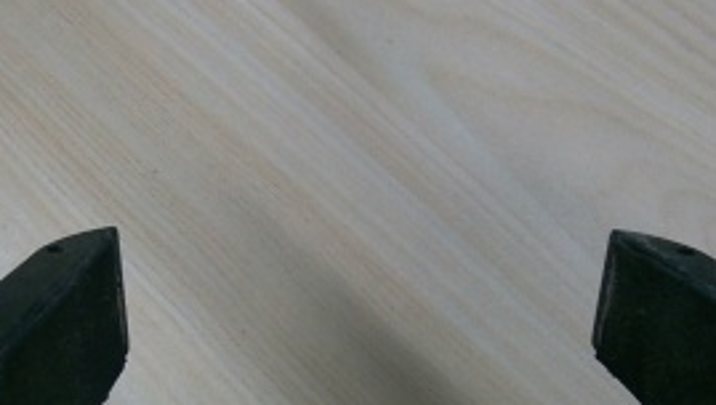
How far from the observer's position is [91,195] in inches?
6.50

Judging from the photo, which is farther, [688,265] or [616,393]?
[616,393]

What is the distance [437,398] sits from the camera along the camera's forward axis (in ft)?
0.497

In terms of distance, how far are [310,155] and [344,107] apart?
0.018 metres

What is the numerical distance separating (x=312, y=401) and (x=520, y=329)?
5.8 centimetres

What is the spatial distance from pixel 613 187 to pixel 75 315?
0.145 m

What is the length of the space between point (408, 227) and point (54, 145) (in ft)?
0.358

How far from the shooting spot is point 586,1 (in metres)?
0.185

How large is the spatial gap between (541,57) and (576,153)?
0.031 meters

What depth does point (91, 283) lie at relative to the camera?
8.0 centimetres

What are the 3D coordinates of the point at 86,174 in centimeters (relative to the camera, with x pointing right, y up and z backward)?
(-8.1, 0.8, -16.7)

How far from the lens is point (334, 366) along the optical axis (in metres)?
0.153

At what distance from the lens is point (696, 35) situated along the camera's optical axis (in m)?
0.182

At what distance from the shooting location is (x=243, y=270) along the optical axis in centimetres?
16.0

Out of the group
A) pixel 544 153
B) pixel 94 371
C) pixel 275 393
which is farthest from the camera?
pixel 544 153

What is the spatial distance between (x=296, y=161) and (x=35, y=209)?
79 millimetres

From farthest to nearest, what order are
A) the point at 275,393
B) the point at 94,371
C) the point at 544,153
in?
the point at 544,153, the point at 275,393, the point at 94,371

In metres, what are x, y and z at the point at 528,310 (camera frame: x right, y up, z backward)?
(0.045, -0.029, -0.158)

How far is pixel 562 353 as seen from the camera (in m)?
0.156

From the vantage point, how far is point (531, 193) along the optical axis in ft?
0.550

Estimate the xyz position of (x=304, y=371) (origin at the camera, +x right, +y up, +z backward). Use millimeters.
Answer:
(-14, -45, -152)

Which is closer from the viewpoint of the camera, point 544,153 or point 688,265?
point 688,265
